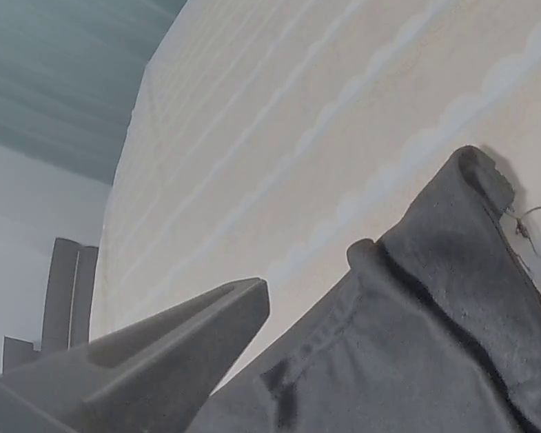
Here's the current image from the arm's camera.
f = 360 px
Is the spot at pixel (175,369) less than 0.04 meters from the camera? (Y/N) N.
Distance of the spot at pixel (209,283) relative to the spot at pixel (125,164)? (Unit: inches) 31.8 inches.
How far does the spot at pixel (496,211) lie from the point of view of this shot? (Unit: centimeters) 12.0 centimeters.
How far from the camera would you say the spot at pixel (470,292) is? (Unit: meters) 0.119 meters.
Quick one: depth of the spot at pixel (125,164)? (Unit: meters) 1.060 meters.
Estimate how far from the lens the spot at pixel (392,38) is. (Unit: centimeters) 20.1 centimeters.
